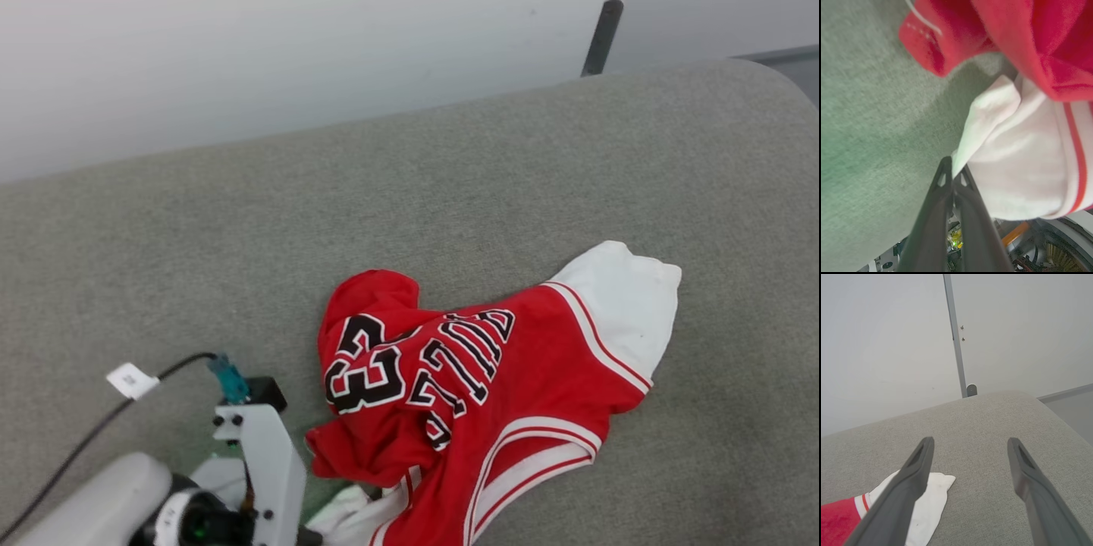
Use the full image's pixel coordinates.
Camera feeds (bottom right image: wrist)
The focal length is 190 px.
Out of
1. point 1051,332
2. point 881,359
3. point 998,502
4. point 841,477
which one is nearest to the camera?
point 998,502

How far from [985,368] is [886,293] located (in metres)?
0.398

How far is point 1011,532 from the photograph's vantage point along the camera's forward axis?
237 millimetres

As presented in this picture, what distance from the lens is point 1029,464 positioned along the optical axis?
0.277 ft

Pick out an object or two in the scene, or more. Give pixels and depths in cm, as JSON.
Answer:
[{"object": "grey post", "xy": [955, 334], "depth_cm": 57.8}]

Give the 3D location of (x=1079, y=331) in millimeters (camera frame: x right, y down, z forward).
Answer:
(484, -311, 703)

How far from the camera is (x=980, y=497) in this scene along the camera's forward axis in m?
0.277

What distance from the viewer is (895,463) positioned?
0.348 m

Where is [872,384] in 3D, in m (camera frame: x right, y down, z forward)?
(-0.266, -0.080, 0.600)

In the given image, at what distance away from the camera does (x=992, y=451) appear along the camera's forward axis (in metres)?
0.342

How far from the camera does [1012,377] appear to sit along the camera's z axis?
76.9cm

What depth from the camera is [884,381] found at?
0.603 m

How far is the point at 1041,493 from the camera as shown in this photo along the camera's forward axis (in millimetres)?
69

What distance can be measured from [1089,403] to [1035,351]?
17.31 inches

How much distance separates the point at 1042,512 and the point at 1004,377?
2.404ft

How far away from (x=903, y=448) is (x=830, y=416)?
402 mm

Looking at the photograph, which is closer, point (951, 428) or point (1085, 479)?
point (1085, 479)

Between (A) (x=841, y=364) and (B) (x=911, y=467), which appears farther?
(A) (x=841, y=364)
